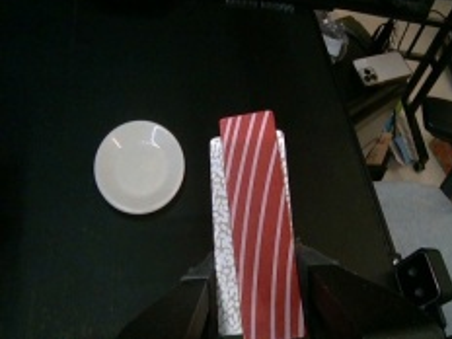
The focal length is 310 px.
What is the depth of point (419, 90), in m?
1.37
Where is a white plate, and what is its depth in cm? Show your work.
Position in the image: (139, 166)
Endpoints: (94, 167), (184, 167)
Apparent size = 184 - 94 = 90 px
Physical size ≈ 10.1 cm
Distance from the camera = focal length · physical size / apparent size = 310 · 10.1 / 90 = 34.8 cm
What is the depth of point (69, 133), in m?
0.37
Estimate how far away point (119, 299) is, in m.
0.31
